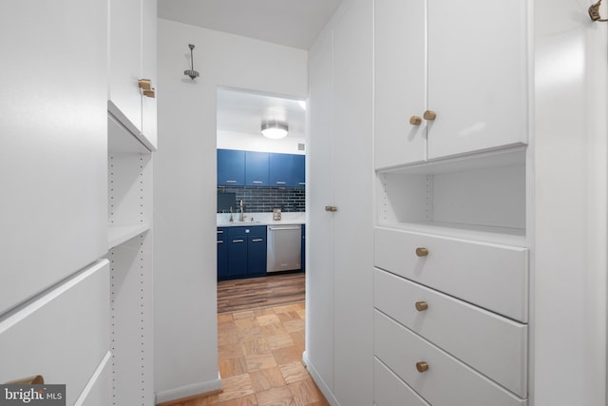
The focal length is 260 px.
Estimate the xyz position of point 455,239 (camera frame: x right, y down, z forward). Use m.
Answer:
(0.50, 0.12, 0.86)

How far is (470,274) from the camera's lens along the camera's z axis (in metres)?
0.80

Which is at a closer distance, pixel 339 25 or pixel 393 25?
pixel 393 25

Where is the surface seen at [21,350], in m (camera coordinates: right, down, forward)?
(-0.31, 0.16, 0.29)

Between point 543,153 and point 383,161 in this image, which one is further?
point 383,161

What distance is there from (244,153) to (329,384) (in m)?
3.73

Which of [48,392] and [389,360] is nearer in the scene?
[48,392]

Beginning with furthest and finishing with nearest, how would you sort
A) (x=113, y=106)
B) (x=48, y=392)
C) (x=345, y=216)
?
(x=345, y=216) > (x=113, y=106) > (x=48, y=392)

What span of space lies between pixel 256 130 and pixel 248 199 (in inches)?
50.5

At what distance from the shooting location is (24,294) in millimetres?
296

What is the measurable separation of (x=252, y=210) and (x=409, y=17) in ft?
14.1

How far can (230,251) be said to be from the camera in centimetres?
430

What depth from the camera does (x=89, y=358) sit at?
0.47m

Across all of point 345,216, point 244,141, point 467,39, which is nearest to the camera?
point 467,39

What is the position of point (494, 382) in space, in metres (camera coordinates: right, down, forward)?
(0.53, 0.50, 0.73)

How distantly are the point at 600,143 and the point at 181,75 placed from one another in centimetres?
210

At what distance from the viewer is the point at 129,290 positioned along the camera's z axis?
118 cm

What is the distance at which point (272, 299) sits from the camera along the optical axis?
11.6 feet

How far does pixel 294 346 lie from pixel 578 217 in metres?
2.25

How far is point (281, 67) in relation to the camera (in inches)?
79.0

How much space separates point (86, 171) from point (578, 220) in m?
1.22

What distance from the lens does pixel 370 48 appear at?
127 cm

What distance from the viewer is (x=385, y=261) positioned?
3.88 feet
